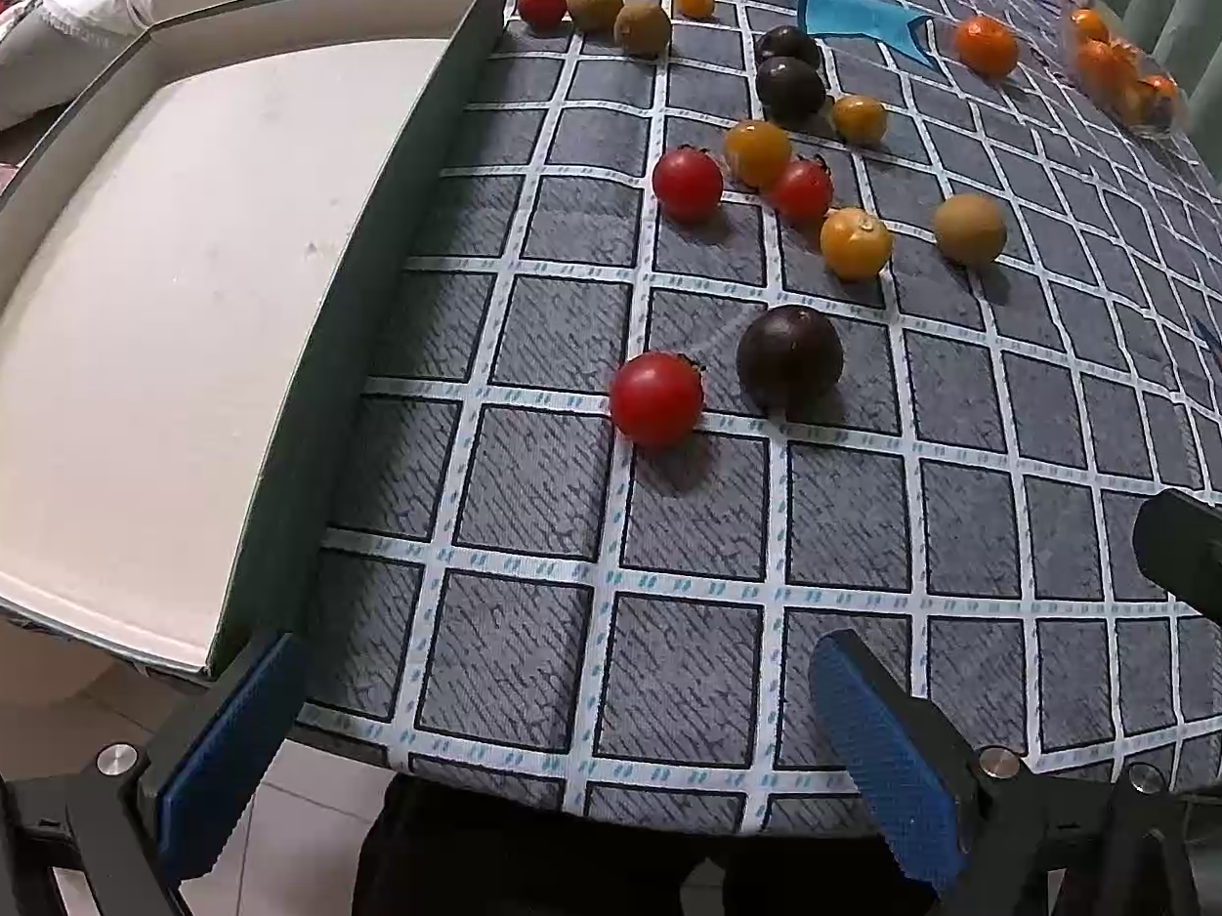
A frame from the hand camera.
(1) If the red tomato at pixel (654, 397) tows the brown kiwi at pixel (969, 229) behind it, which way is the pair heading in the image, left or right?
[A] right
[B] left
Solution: [B]
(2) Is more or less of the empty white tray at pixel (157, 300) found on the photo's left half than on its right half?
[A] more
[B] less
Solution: [A]
